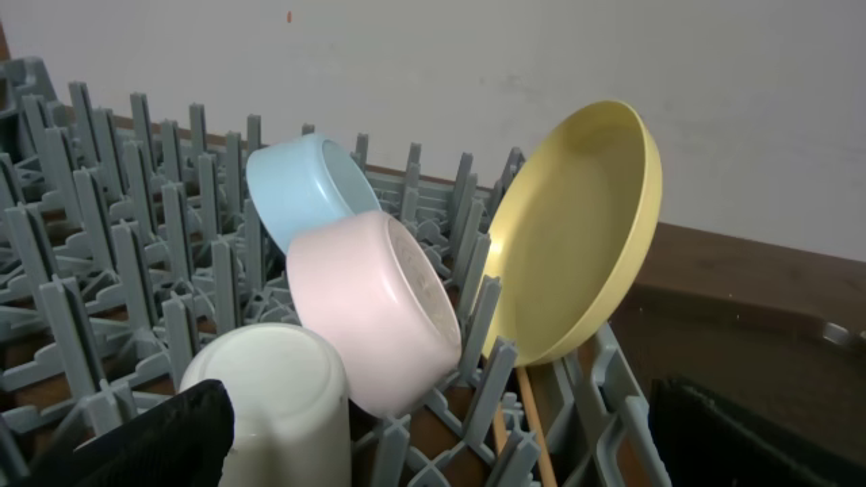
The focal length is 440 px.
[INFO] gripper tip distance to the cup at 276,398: 3.2 inches
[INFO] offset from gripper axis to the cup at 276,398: 2.2 inches left and 1.7 inches down
